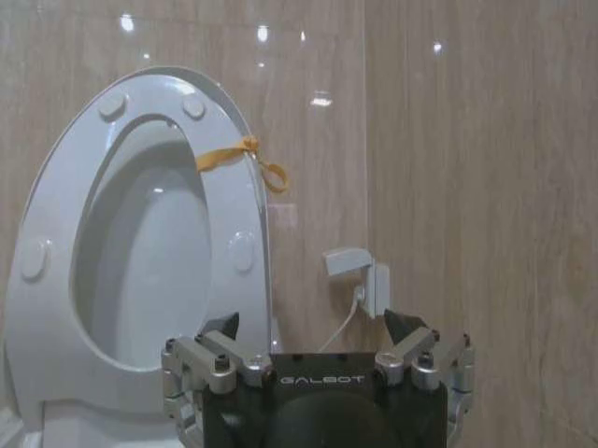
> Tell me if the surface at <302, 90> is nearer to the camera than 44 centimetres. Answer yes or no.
No
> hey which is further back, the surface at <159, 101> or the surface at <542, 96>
The surface at <159, 101>
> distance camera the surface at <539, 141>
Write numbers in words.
Thirty-five centimetres
